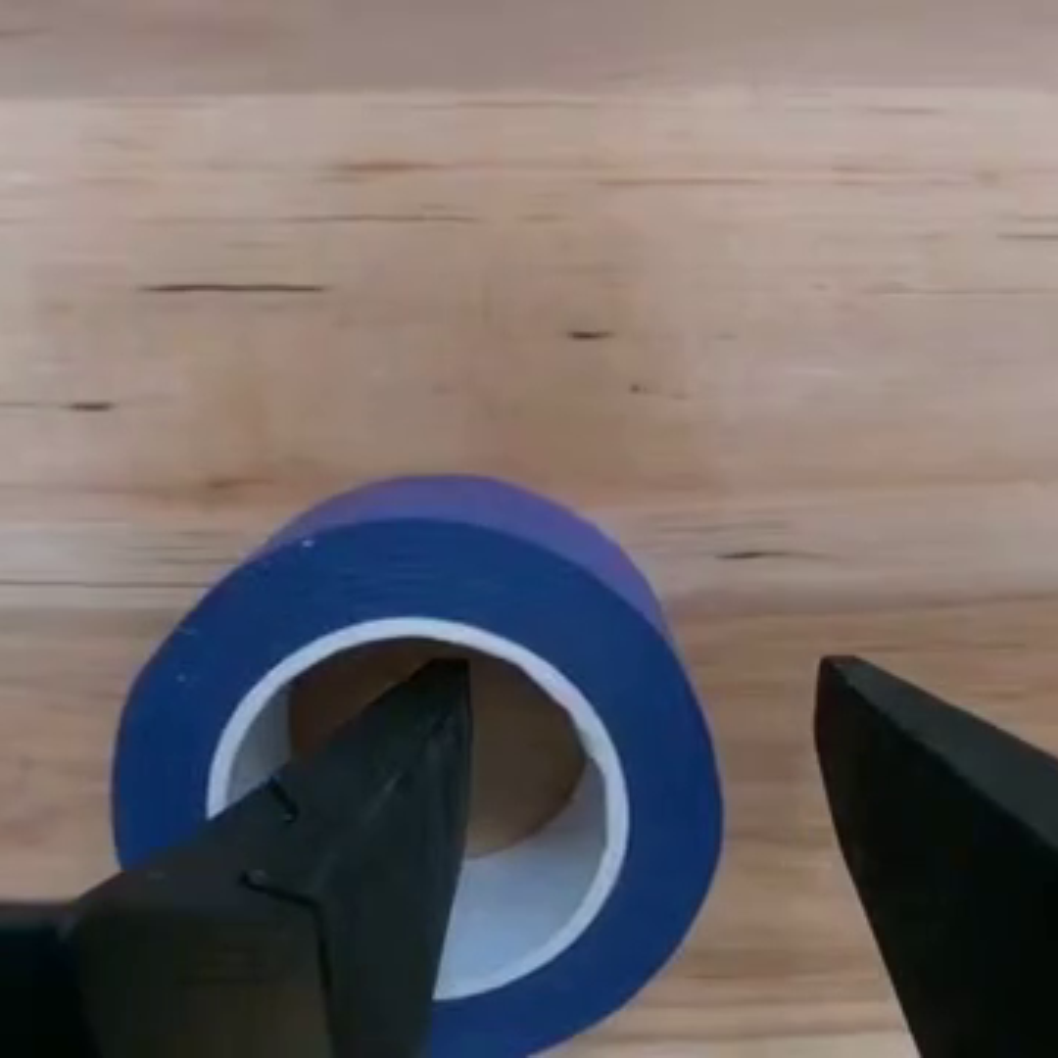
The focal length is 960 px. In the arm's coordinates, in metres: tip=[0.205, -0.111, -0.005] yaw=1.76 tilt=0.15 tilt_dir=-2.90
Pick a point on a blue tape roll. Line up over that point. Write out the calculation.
Blue tape roll: pixel (627, 695)
Going straight down, the gripper lands at: (660, 697)
Error right in the image: about -0.005 m
Error up in the image: about 0.005 m
Image right, in the arm's axes = (cos(yaw), sin(yaw)) = (cos(1.76), sin(1.76)) = (-0.188, 0.982)
Image up, in the arm's axes = (-sin(yaw), cos(yaw)) = (-0.982, -0.188)
Move = error right * image right + error up * image up = -0.005 * (-0.188, 0.982) + 0.005 * (-0.982, -0.188) = (-0.004, -0.006) m
Goal = tip + move = (0.205, -0.111) + (-0.004, -0.006) = (0.201, -0.117) m
Length of the move = sqrt((-0.004)^2 + (-0.006)^2) = 0.007 m
Lined up before the move (within 0.02 m)? 0.007 < 0.02, so yes
